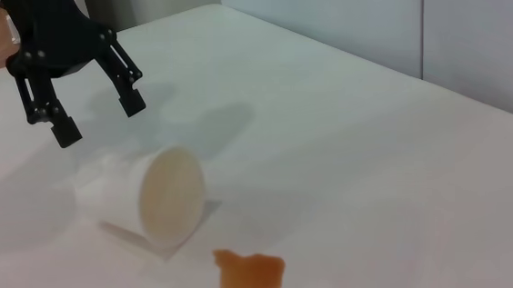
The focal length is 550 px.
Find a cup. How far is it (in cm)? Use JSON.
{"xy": [155, 195], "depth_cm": 39.2}
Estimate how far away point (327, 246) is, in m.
0.40
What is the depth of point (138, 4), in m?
1.69
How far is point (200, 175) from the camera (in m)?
0.43
